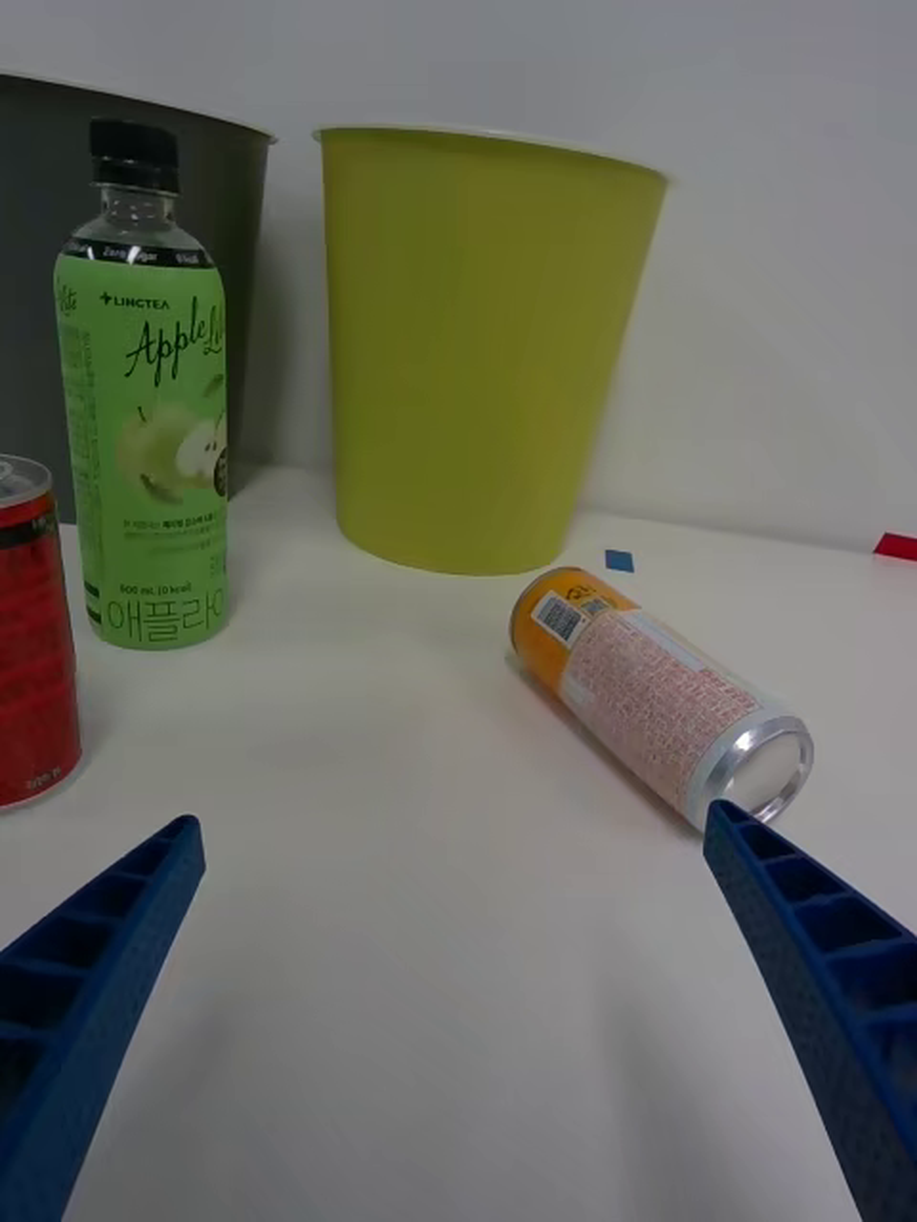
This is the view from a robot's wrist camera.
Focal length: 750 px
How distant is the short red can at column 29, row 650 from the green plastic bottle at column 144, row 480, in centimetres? About 10.2 centimeters.
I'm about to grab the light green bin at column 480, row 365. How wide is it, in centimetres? About 17.0 centimeters, judging by the image.
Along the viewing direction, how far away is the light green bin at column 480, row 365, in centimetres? 39.8 centimeters from the camera.
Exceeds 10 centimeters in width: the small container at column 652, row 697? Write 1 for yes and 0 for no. 0
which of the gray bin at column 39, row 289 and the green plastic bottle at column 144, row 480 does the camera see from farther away The gray bin lies farther out.
